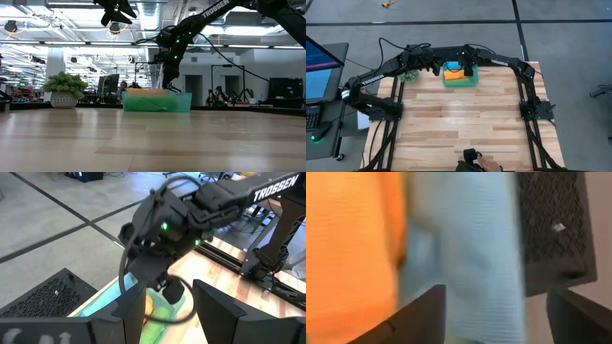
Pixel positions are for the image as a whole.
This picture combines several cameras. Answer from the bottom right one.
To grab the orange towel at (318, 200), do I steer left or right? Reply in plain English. To grasp the orange towel at (318, 200), the jaws have to slide left.
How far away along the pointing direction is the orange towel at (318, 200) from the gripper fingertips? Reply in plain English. In the pointing direction, the distance still to close between the jaws and the orange towel at (318, 200) is 3.1 cm.
